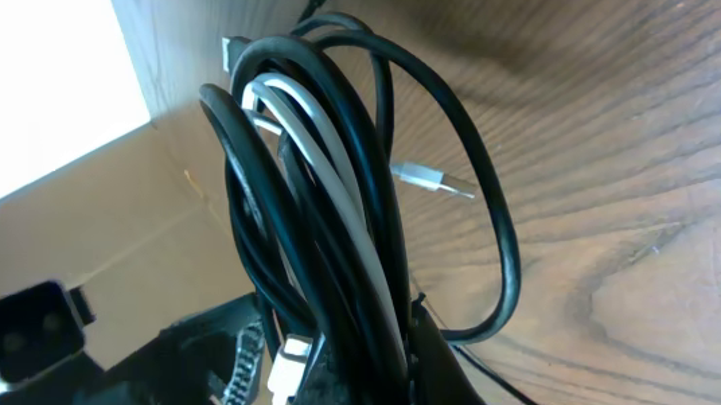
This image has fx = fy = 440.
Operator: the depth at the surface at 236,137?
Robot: 88 millimetres
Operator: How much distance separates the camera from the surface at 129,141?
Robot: 942 millimetres
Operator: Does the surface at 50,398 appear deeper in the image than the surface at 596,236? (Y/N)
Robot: Y
